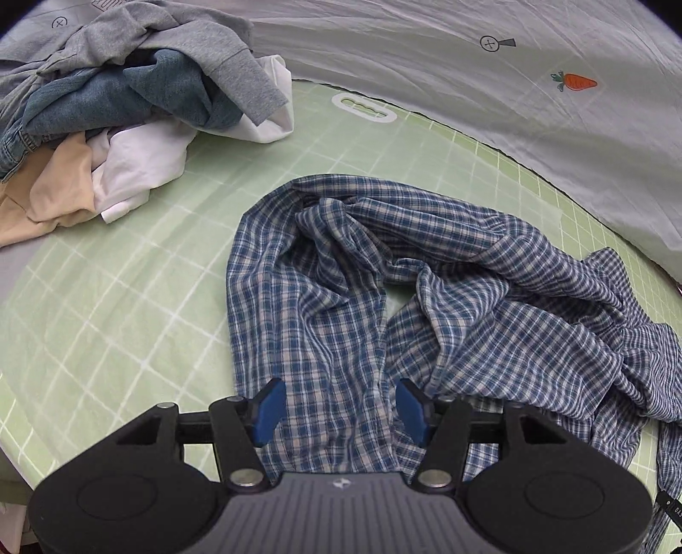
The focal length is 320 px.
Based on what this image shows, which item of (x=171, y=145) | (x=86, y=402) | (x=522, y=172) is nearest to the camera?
(x=86, y=402)

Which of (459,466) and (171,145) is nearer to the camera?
(459,466)

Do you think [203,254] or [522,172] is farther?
[522,172]

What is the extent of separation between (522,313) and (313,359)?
0.178 meters

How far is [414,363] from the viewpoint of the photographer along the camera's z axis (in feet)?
0.735

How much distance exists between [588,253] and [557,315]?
0.649ft

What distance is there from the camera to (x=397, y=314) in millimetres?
241

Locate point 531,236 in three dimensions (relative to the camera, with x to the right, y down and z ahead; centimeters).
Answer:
(16.6, -6.5, 23.5)

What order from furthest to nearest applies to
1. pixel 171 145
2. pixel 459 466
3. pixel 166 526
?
pixel 171 145, pixel 459 466, pixel 166 526

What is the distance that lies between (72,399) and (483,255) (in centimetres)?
35.4

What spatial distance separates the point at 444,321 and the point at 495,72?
0.403 m

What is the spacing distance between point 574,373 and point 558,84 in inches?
16.05

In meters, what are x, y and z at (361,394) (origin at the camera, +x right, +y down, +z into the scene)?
(0.014, 0.055, 0.209)

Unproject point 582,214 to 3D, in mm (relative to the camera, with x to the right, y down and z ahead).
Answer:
(401, -160, 396)

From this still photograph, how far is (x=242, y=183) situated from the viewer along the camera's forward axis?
11.61 inches

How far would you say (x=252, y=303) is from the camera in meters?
0.221

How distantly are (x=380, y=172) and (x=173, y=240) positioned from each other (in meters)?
0.228

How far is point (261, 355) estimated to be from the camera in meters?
0.205

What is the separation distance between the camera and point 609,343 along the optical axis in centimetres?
25.0

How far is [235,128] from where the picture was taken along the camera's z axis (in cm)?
29.6

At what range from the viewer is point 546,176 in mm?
408

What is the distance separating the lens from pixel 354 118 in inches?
14.77

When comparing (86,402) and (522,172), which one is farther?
(522,172)
